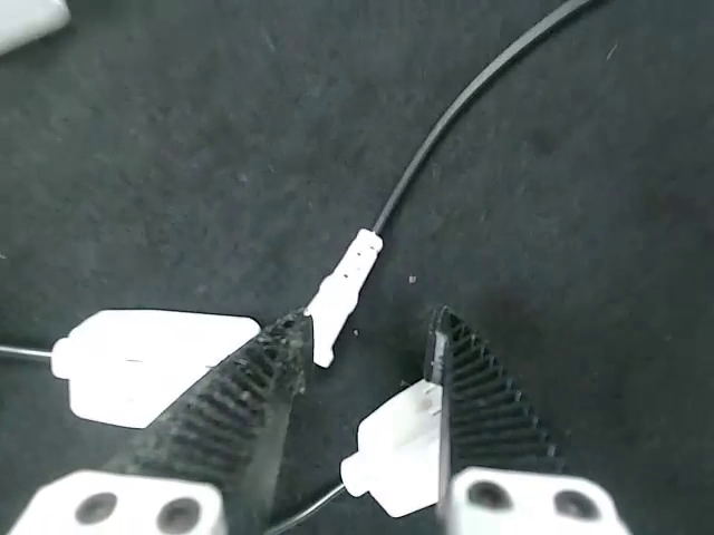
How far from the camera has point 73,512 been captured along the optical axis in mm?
71

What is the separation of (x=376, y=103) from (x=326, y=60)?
1.9cm

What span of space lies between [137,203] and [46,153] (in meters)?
0.029

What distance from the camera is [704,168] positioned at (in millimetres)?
152

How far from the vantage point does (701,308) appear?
0.524 ft

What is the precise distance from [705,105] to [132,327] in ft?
0.588

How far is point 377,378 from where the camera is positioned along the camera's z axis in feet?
0.533

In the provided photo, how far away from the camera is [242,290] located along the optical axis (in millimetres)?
157

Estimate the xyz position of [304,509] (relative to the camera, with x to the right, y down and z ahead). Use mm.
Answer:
(-16, 84, 170)

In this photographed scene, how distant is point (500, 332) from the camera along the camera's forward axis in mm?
160

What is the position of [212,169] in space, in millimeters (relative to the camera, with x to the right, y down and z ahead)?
(-41, -27, 150)

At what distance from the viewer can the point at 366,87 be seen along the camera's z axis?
0.147 m

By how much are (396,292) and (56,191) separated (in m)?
0.106

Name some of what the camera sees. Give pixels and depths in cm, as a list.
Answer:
- two-prong plug [344,292]: 15.0 cm

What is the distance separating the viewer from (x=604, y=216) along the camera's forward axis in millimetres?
154
